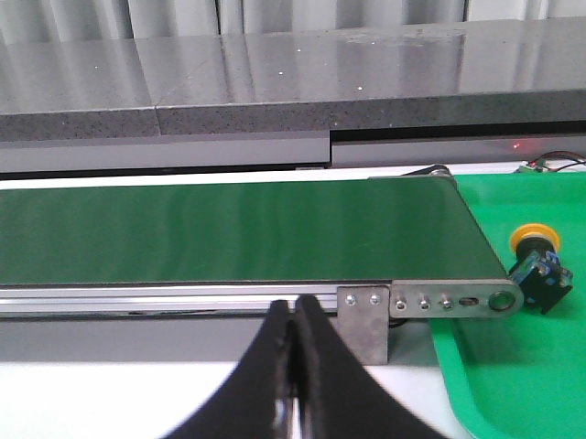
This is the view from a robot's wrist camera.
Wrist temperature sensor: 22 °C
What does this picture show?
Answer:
It shows a metal-framed dark green surface beside a bright green area with a small black and orange item on it.
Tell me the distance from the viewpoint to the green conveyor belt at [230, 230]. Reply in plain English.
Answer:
The range from the camera to the green conveyor belt at [230, 230] is 35.7 centimetres.
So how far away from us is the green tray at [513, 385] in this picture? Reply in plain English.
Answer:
The green tray at [513, 385] appears at a camera distance of 29.4 centimetres.
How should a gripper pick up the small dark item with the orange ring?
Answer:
Gently, by its sides.
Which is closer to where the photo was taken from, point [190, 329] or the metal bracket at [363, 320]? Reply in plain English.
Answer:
Out of point [190, 329] and the metal bracket at [363, 320], closest to the camera is the metal bracket at [363, 320].
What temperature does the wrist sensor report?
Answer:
The wrist sensor reports 22 °C.
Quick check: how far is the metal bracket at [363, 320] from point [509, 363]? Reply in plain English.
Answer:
The straight-line distance between the metal bracket at [363, 320] and point [509, 363] is 10.5 centimetres.
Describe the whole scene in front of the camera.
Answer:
A flat, dark green surface with a metal frame stretches across the middle of the view, with a speckled grey slab behind it. To the right is a brighter green area holding a small dark object with an orange ring. A blurry dark shape pokes up from the bottom edge, over a white surface.
